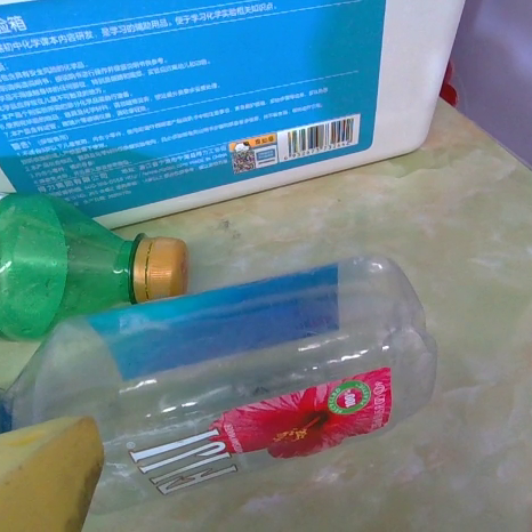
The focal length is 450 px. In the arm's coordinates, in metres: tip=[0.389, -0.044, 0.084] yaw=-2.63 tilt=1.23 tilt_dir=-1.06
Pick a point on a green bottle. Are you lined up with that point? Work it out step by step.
Green bottle: pixel (37, 264)
Spot straight below the gripper: (328, 529)
Gap right in the image ≈ -0.103 m
Gap up in the image ≈ 0.075 m
Image right, in the arm's axes = (cos(yaw), sin(yaw)) = (cos(-2.63), sin(-2.63)) = (-0.872, -0.490)
Image up, in the arm's axes = (-sin(yaw), cos(yaw)) = (0.490, -0.872)
Move = gap right × image right + gap up × image up = -0.103 × (-0.872, -0.490) + 0.075 × (0.490, -0.872) = (0.127, -0.015) m
New position = tip + move = (0.389, -0.044) + (0.127, -0.015) = (0.516, -0.059) m
Length of the move = √(0.127² + (-0.015)²) = 0.128 m
Lined up (within 0.02 m)? 0.128 ≥ 0.02, so no
